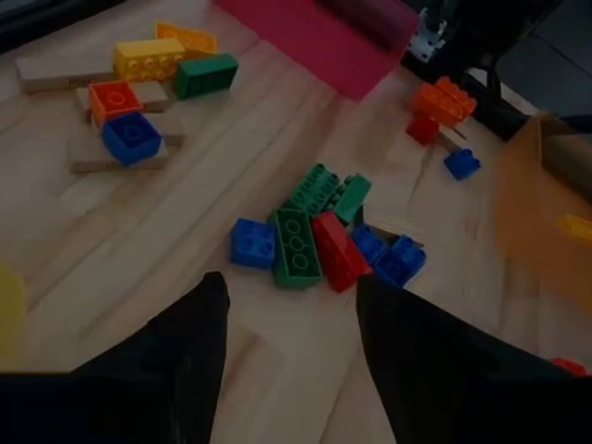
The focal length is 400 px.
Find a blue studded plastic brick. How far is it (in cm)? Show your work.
Pixel: (252, 253)
Opposite edges: (231, 240), (274, 247)
Size in pixels = sqrt((274 - 231)**2 + (247 - 240)**2) = 44 px
True size ~ 3.5 cm
Depth = focal length * true size / size in pixels = 400 * 3.5 / 44 = 31.8 cm
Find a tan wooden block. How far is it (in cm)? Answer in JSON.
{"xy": [47, 73], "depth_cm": 33.0}
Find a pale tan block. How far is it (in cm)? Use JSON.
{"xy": [90, 159], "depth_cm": 30.5}
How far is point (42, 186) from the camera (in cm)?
29.3
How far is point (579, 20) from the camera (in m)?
4.115
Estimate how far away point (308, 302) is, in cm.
33.0
